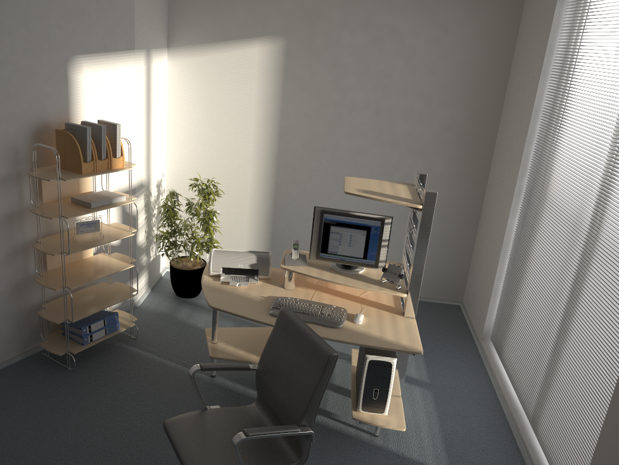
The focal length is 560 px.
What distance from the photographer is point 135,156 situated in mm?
4483

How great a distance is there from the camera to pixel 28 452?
3.17 m

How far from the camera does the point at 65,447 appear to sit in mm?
3237

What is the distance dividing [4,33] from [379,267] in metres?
2.73

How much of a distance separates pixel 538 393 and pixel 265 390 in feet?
6.24

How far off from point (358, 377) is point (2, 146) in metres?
2.72

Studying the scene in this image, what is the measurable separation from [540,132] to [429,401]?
213 cm

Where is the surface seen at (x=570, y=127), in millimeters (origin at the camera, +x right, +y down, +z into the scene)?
(1670, -669, 3607)

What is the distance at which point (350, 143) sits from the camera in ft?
16.9

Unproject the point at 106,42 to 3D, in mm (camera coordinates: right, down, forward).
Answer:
(-1447, -1348, 3981)

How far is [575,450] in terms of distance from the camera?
10.1 ft

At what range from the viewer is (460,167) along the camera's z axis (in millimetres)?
5141

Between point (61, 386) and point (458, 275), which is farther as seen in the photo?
point (458, 275)

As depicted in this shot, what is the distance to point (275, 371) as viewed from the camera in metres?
2.78

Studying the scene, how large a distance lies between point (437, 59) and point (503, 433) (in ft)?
9.95

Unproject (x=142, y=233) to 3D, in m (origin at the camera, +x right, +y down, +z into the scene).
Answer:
(-1.45, 0.01, 4.88)

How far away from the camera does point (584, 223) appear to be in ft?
10.7

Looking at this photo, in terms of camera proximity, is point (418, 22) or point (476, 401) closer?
point (476, 401)

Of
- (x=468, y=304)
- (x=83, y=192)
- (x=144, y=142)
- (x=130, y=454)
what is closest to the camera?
(x=130, y=454)

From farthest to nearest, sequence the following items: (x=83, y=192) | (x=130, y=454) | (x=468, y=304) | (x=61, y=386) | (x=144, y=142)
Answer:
(x=468, y=304) > (x=144, y=142) > (x=83, y=192) > (x=61, y=386) > (x=130, y=454)

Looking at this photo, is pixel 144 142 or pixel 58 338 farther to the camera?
pixel 144 142

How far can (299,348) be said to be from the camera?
268 centimetres

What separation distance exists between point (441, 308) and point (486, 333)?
710mm
